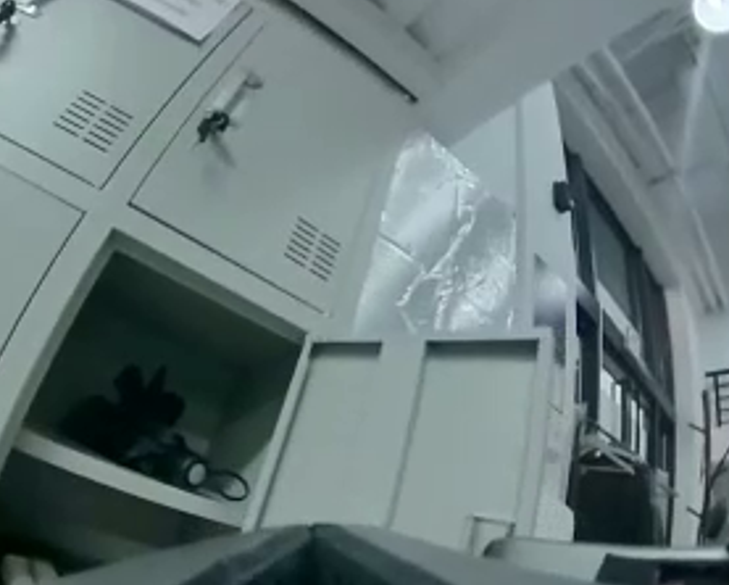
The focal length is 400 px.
- From the camera's point of view, is the surface at <240, 314> more than 80 cm away? Yes or no?
- no
- Is it more than 100 cm from the camera to the surface at <248, 109>? Yes or no?
- no
- How much larger is the depth of the surface at <514, 188> than that of the surface at <406, 393>? No need to be exact.
- 165 cm
- Which of the surface at <380, 138> and the surface at <659, 370> is at the greater distance from the camera?
- the surface at <659, 370>
- the depth at the surface at <238, 375>? No need to be exact.
- 73 cm
- What's the distance between the surface at <659, 370> and the surface at <380, 138>? No need to be exact.
- 551 cm
- Based on this photo, what's the distance between the surface at <406, 393> and the surface at <248, 109>? No need to be exact.
- 40 cm
